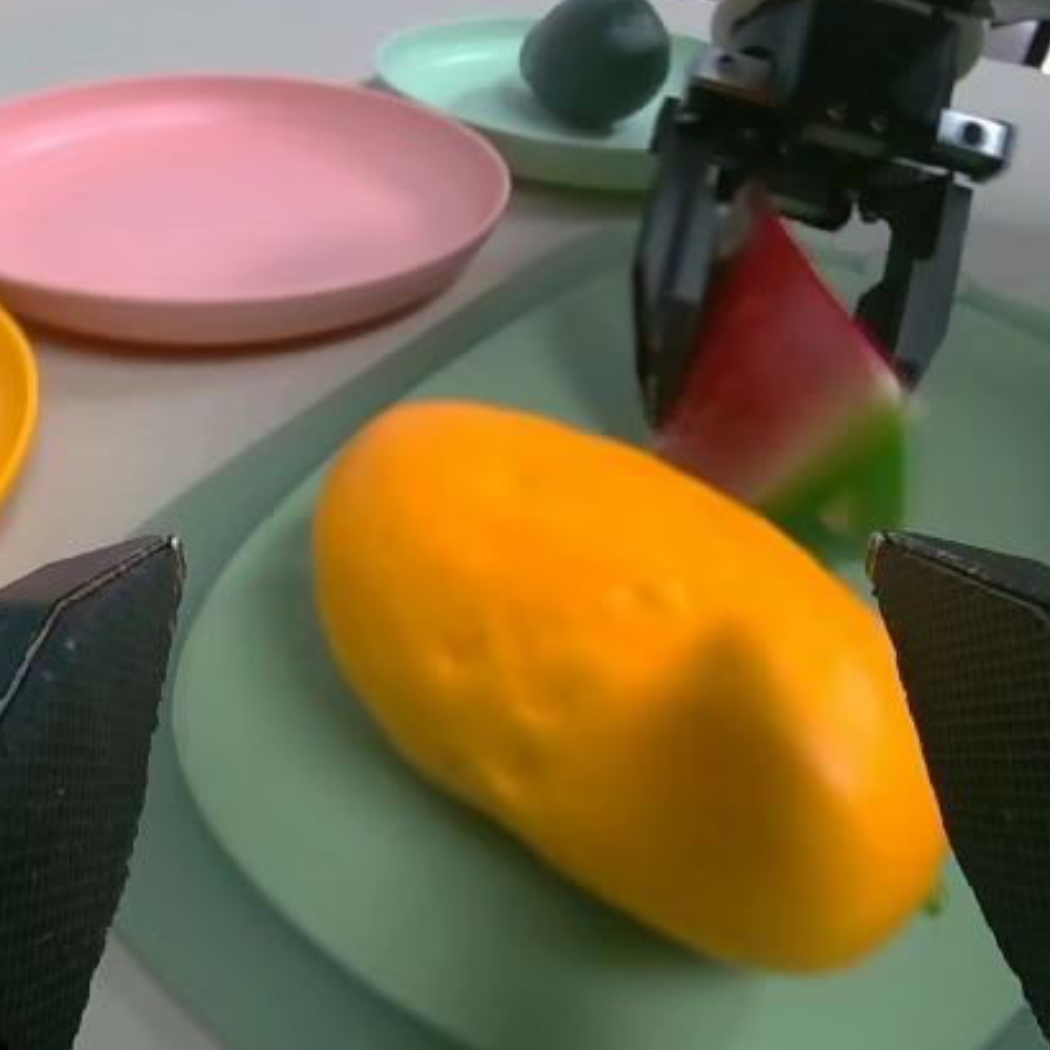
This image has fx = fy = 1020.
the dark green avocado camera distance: 387 millimeters
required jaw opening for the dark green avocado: 56 millimeters
